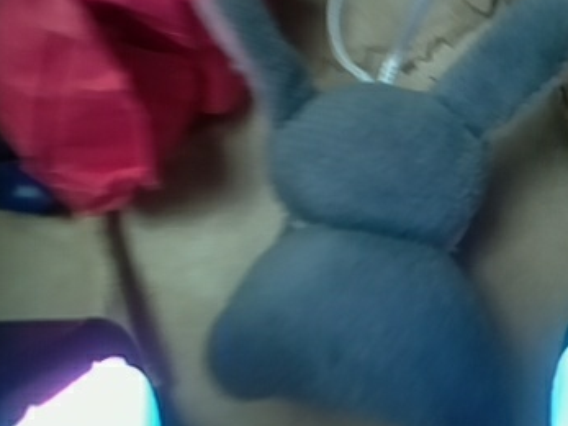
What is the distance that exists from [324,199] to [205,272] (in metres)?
0.04

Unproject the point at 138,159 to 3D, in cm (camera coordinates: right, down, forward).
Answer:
(-2.6, -0.9, 9.6)

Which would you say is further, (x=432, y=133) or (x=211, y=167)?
(x=211, y=167)

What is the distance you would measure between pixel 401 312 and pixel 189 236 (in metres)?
0.06

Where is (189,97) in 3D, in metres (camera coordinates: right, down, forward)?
(-0.018, -0.022, 0.103)

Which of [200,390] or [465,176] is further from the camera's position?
[200,390]

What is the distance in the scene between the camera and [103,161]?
98mm

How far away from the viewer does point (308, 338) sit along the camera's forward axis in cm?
8.5

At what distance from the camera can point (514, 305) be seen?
0.11 m

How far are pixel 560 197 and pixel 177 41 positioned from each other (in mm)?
79

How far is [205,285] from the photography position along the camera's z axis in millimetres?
122

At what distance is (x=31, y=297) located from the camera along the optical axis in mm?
133

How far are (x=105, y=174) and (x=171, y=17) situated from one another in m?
0.03

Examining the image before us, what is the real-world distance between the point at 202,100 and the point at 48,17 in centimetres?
3.1

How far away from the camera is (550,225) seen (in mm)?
104

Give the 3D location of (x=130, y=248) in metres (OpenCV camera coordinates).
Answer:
(-0.035, 0.008, 0.126)

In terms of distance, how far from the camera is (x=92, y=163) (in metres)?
0.10

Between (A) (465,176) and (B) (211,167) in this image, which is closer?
(A) (465,176)

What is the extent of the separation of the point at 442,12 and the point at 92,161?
7.6 centimetres

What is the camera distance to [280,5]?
0.12 metres

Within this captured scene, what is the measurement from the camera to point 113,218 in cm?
12.7
